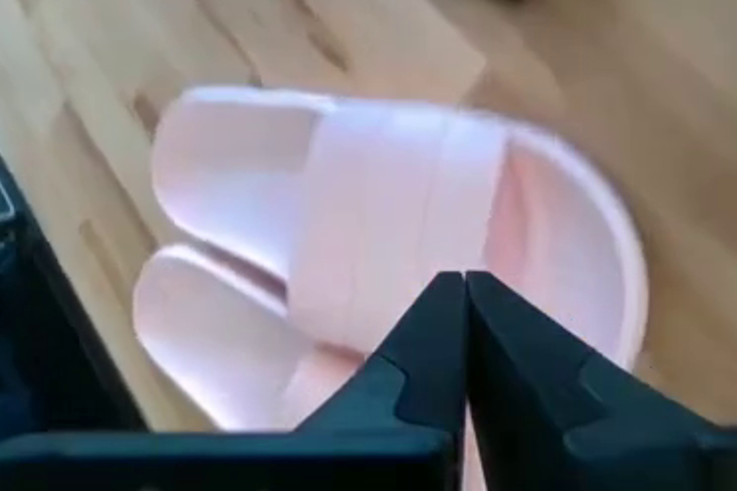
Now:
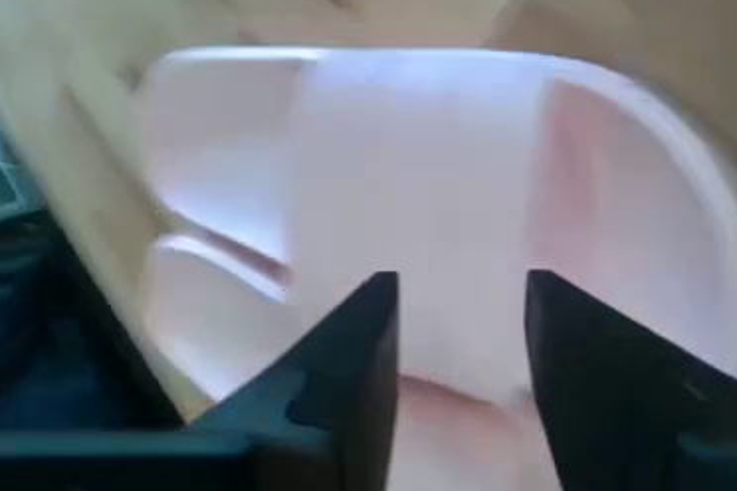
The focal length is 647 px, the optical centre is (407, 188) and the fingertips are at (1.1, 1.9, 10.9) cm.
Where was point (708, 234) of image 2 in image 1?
[613, 259]
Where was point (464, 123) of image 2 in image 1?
[441, 161]
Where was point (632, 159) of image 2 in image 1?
[562, 201]
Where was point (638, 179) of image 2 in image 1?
[565, 216]
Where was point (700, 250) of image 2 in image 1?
[605, 269]
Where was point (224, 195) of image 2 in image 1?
[229, 215]
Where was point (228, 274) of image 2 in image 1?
[226, 284]
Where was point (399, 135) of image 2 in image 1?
[391, 167]
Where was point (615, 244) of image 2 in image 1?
[544, 265]
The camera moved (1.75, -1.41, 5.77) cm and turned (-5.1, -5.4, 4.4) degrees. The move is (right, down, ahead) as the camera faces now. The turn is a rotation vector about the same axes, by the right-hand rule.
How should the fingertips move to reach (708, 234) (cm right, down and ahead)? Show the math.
Match in image 1: (613, 259)
Lens distortion: small
With the camera's turn undone = (613, 259) rotated by (5.1, 5.4, -4.4) degrees = (684, 184)
Parallax in y = 184 - 234 = -50 px
Pixels from centre = 184 - 188 = -4 px
Depth = (focal length * move down - pixels from centre * move ahead) / parallax = (647 * (-1.41) - (-4) * 5.77) / (-50) = (-912.27 - (-23.08)) / (-50) = -889.19 / (-50) = 17.8 cm
Right of the camera = (x - centre x) * depth / focal length = (708 - 407) * 17.8 / 647 = 8.3 cm
Down from the camera = (y - centre y) * depth / focal length = (234 - 188) * 17.8 / 647 = 1.3 cm
From the fingertips = (right, down, depth) - fingertips = (8.3, 1.3, 17.8) - (1.1, 1.9, 10.9) = (7.2, -0.6, 6.9) cm
Between the fingers? no
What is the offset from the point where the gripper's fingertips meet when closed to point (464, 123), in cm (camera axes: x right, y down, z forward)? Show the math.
Match in image 1: (441, 161)
Lens distortion: small
With the camera's turn undone = (441, 161) rotated by (5.1, 5.4, -4.4) degrees = (499, 97)
Parallax in x = 499 - 464 = 35 px
Pixels from centre = 499 - 407 = 92 px
Depth = (focal length * move right - pixels from centre * move ahead) / parallax = (647 * 1.75 - 92 * 5.77) / 35 = (1132.25 - 530.84) / 35 = 601.41 / 35 = 17.2 cm
Right of the camera = (x - centre x) * depth / focal length = (464 - 407) * 17.2 / 647 = 1.5 cm
Down from the camera = (y - centre y) * depth / focal length = (123 - 188) * 17.2 / 647 = -1.7 cm
From the fingertips = (right, down, depth) - fingertips = (1.5, -1.7, 17.2) - (1.1, 1.9, 10.9) = (0.4, -3.6, 6.3) cm
Between the fingers? no
